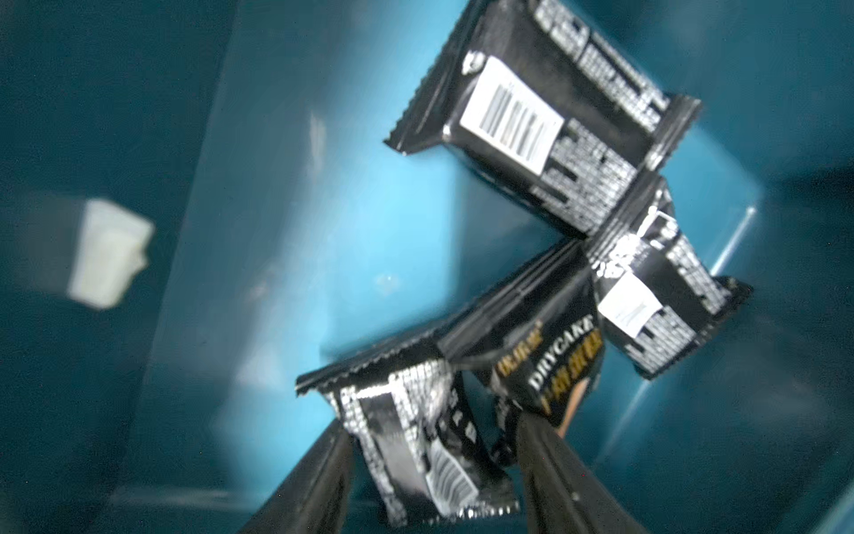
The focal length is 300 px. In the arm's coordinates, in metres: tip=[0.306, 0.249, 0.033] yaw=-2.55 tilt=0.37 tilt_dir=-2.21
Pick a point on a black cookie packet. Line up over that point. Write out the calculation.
Black cookie packet: at (415, 443)
Going straight down, the gripper lands at: (431, 435)
Gap right in the image: about -0.006 m
Gap up in the image: about 0.004 m
Image right, in the arm's axes = (cos(yaw), sin(yaw)) = (cos(-2.55), sin(-2.55)) = (-0.830, -0.558)
Image up, in the arm's axes = (-sin(yaw), cos(yaw)) = (0.558, -0.830)
Move = gap right * image right + gap up * image up = -0.006 * (-0.830, -0.558) + 0.004 * (0.558, -0.830) = (0.007, 0.000) m
Target = tip + move = (0.306, 0.249) + (0.007, 0.000) = (0.313, 0.249) m
Distance to move = sqrt(0.007^2 + 0.000^2) = 0.007 m
Lined up to begin with (within 0.02 m)? 0.007 < 0.02, so yes
